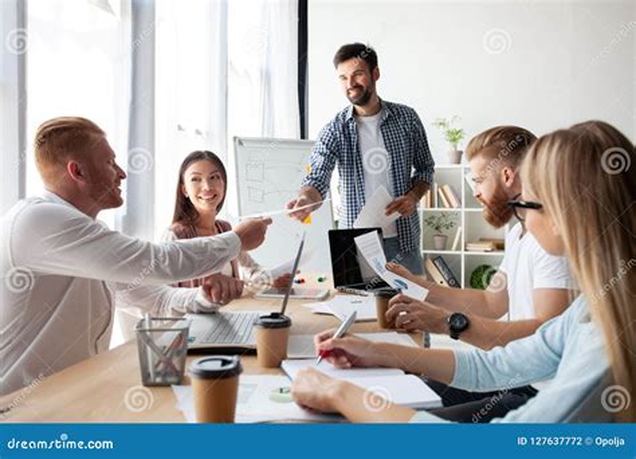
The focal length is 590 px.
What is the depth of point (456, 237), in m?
4.594
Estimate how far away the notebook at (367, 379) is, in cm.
91.3
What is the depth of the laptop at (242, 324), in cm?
129.4
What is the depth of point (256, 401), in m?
0.832
